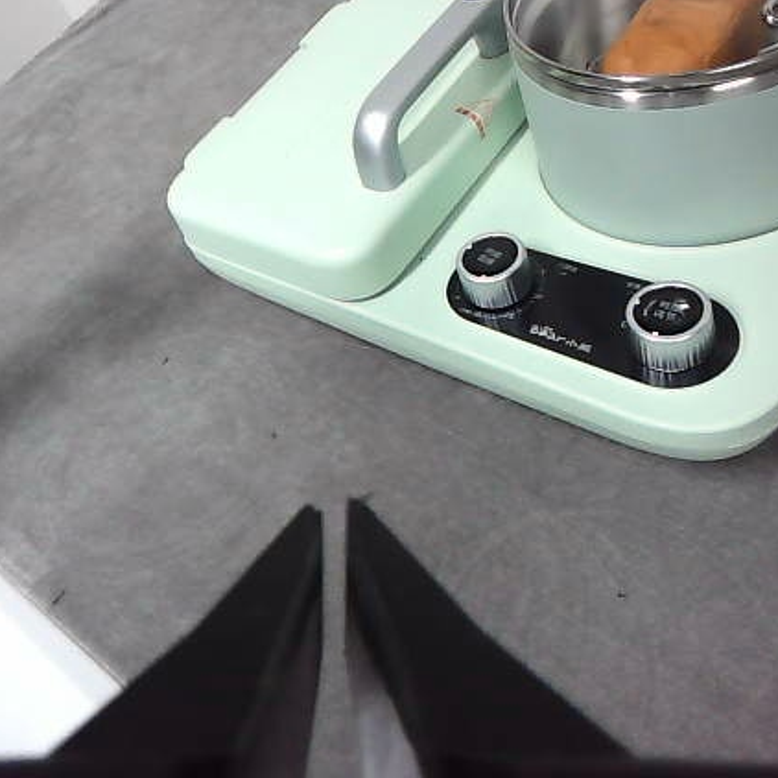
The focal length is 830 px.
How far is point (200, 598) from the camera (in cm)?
42.1
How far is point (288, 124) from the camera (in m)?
0.50
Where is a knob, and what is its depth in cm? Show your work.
Location: (670, 316)
Edge pixels: (670, 282), (670, 371)
Span in the image = 371 - 282 = 89 px
Actual span: about 3.8 cm
Distance = focal length * actual span / span in the image = 830 * 3.8 / 89 = 35.4 cm
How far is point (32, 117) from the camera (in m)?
0.82
